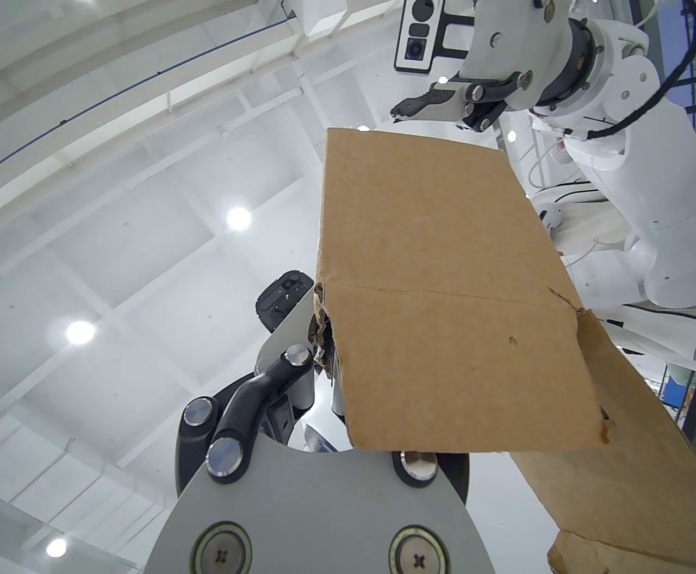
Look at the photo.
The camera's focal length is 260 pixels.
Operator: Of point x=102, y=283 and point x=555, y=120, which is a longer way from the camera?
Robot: That's point x=102, y=283.
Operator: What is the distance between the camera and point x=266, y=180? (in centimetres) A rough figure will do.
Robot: That's 312 centimeters.
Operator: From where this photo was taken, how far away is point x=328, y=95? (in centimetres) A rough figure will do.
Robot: Point x=328, y=95 sits about 310 centimeters away.
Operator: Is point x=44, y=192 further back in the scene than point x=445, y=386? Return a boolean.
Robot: true
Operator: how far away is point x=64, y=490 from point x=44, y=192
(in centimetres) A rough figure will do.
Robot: Just about 377 centimeters.
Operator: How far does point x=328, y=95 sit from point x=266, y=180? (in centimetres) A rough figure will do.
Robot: approx 129 centimeters
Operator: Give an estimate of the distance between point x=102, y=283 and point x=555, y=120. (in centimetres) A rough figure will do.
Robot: Looks like 399 centimeters.
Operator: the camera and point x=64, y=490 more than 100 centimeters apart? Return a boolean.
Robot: true
